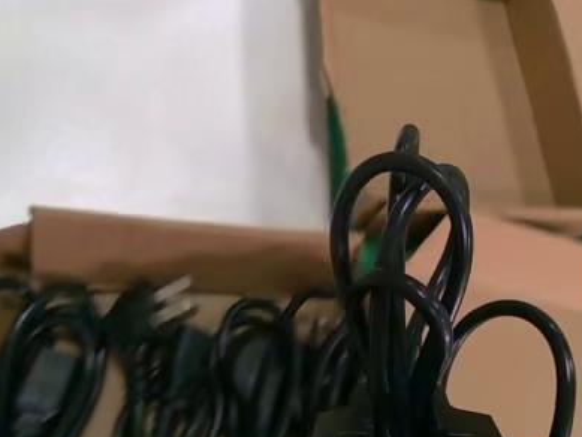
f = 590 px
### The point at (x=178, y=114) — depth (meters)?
Maybe 0.407 m.

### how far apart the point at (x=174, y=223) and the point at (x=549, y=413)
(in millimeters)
Roughly 268 mm in a straight line.

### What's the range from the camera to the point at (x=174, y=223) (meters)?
Somewhere near 0.316 m.

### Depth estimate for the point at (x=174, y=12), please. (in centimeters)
Looks like 43.5 cm.

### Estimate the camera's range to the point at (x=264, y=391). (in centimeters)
About 31.1 cm from the camera.

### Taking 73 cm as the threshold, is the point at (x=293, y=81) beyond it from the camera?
No.

